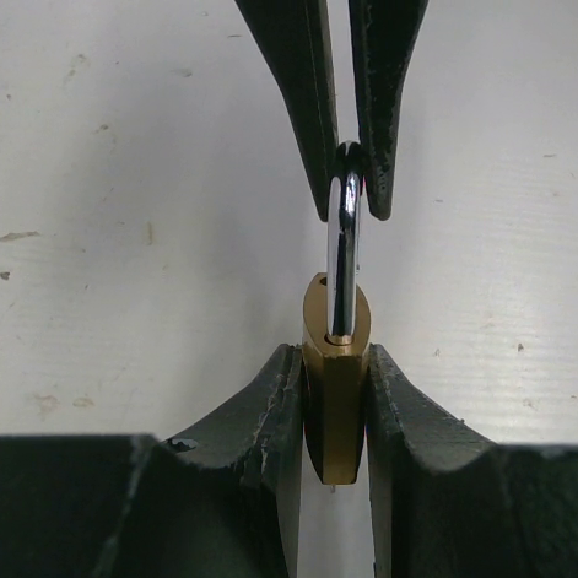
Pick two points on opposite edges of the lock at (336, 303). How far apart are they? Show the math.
True span ≈ 7.8 cm
Endpoints: (336, 157), (336, 484)
Span in the image = 484 - 157 = 327 px
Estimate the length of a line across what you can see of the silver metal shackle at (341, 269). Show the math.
True span ≈ 4.5 cm
Endpoints: (337, 344), (349, 143)
Span in the image = √((349 - 337)² + (344 - 143)²) = 201 px
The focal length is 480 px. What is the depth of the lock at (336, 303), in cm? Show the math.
Depth = focal length · true span / span in the image = 480 · 7.8 / 327 = 11.4 cm
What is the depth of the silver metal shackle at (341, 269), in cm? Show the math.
Depth = focal length · true span / span in the image = 480 · 4.5 / 201 = 10.7 cm
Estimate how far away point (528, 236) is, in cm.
18.4
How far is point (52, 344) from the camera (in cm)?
17.0
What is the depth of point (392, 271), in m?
0.179
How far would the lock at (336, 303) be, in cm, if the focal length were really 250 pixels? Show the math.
Depth = focal length · true span / span in the image = 250 · 7.8 / 327 = 6.0 cm
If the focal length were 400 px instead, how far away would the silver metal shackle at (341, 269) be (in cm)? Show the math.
Depth = focal length · true span / span in the image = 400 · 4.5 / 201 = 9.0 cm
